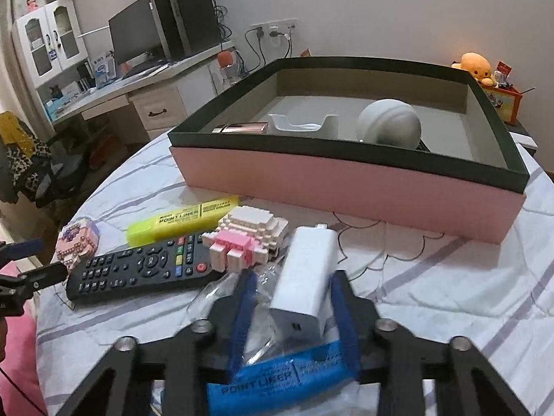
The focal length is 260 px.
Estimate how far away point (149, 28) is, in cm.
102.0
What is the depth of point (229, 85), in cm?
108.7
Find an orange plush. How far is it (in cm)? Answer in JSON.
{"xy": [471, 62], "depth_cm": 73.5}
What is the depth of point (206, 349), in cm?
6.6
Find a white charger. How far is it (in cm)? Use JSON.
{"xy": [302, 286], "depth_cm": 11.3}
